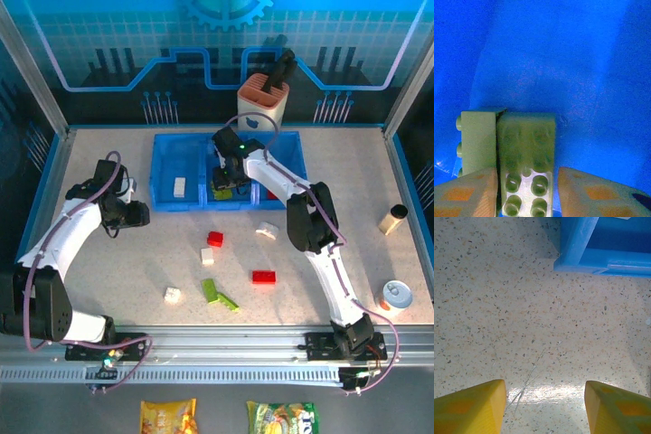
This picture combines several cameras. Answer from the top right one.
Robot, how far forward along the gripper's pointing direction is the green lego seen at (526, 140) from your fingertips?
0.5 centimeters
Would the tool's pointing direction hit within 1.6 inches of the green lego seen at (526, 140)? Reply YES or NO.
YES
